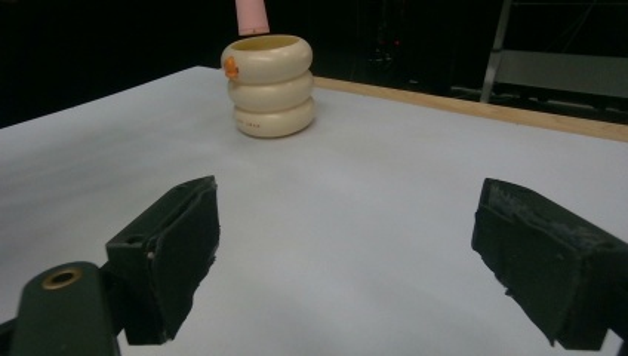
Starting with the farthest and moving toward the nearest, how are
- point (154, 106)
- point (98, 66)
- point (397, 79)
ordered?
point (397, 79)
point (98, 66)
point (154, 106)

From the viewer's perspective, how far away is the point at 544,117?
42.4cm

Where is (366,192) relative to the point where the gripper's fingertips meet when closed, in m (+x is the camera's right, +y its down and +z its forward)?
(0.038, 0.006, 0.174)

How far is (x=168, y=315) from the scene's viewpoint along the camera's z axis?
6.9 centimetres

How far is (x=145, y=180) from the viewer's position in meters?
0.326

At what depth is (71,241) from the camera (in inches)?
10.21

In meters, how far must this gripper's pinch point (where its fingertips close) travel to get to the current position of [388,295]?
0.115

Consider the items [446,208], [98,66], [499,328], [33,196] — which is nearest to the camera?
[499,328]

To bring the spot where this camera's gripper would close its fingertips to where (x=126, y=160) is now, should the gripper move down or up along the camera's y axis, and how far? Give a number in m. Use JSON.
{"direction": "up", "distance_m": 0.025}

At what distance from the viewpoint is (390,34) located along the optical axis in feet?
5.929

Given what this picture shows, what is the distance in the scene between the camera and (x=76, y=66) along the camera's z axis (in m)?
0.820

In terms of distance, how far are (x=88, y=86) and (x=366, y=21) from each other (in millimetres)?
1210

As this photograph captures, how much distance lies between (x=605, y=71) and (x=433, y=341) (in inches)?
64.94

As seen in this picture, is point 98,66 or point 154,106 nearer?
point 154,106

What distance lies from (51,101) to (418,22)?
162.3cm

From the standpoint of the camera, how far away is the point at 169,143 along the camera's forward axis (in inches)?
15.43

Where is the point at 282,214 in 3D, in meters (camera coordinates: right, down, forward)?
(-0.026, 0.031, 0.269)

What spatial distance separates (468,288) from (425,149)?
17.4 cm

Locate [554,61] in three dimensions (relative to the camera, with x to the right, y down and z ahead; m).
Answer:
(1.037, -0.498, 1.373)

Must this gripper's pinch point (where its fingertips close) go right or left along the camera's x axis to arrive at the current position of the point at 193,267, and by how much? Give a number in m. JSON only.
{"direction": "left", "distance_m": 0.038}

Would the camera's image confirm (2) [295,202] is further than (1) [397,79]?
No

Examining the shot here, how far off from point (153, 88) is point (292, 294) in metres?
0.520

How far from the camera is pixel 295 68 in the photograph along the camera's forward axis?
34.4 cm

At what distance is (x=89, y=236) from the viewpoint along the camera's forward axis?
0.262m

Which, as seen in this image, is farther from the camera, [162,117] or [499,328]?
[162,117]

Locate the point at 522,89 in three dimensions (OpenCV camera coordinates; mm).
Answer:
(1169, -492, 1792)

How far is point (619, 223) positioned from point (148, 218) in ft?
1.010
